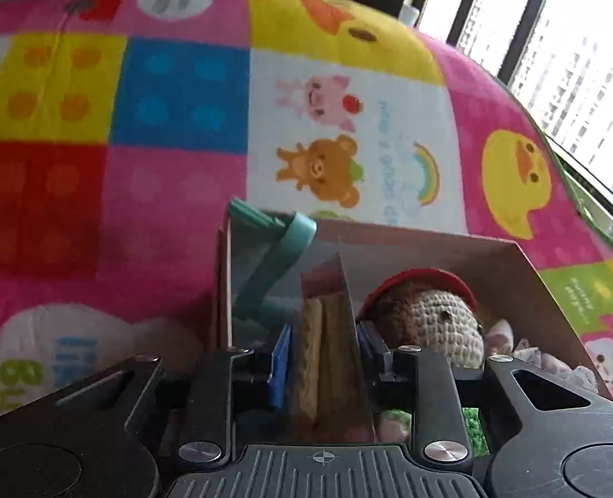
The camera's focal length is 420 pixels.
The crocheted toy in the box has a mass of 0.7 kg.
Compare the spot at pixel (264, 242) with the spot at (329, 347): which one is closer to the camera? the spot at (329, 347)
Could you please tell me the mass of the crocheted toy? The crocheted toy has a mass of 0.7 kg.
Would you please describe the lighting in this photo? Bright daylight comes in through the window at the upper right, while the foreground is rather dim.
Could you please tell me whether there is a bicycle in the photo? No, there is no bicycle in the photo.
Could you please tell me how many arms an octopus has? Eight arms.
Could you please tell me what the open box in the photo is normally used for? An open box like this is normally used for holding and storing items.
